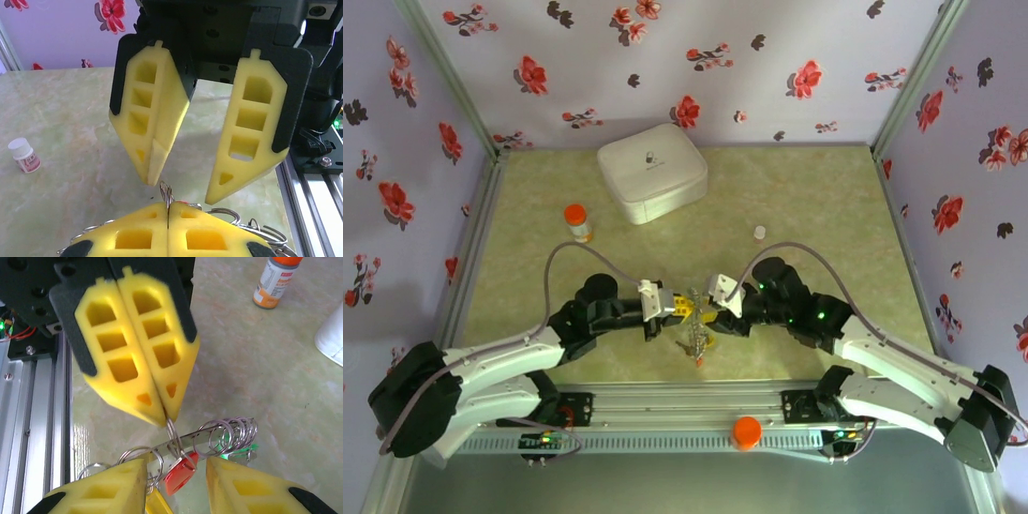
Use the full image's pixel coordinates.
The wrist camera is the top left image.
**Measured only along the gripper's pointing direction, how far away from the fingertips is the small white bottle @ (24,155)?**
Looks like 21.9 cm.

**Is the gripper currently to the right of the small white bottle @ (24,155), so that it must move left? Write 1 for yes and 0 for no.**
1

